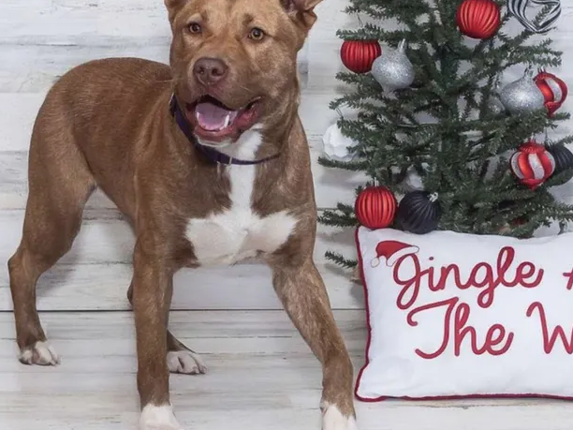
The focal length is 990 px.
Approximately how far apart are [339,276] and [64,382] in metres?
1.24

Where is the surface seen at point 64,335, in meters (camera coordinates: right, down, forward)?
(-0.76, 0.41, 3.37)

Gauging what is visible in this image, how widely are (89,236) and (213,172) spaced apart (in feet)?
4.24

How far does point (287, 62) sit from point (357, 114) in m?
1.04

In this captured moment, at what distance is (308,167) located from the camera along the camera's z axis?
268 centimetres

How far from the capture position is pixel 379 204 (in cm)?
306

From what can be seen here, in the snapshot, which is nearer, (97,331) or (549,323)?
(549,323)

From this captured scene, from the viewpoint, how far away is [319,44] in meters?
3.54

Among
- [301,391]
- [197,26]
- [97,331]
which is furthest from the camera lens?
[97,331]

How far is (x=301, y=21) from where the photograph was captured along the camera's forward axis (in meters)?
2.59

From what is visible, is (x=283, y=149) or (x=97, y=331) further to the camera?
(x=97, y=331)

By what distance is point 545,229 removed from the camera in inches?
136

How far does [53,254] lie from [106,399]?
592mm

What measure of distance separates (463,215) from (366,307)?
43cm

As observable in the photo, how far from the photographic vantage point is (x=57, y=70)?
3.50 metres

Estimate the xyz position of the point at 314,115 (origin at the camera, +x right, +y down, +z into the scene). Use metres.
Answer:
(0.10, -0.36, 3.60)

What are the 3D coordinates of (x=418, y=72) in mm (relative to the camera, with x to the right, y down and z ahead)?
(412, -443, 3080)

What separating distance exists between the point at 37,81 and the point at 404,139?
1.33 m

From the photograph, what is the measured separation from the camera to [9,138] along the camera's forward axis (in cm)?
354

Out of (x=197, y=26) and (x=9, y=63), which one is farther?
(x=9, y=63)

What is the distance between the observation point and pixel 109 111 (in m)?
2.94

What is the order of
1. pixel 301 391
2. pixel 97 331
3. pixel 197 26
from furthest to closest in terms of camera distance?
1. pixel 97 331
2. pixel 301 391
3. pixel 197 26

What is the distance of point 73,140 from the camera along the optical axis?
303cm
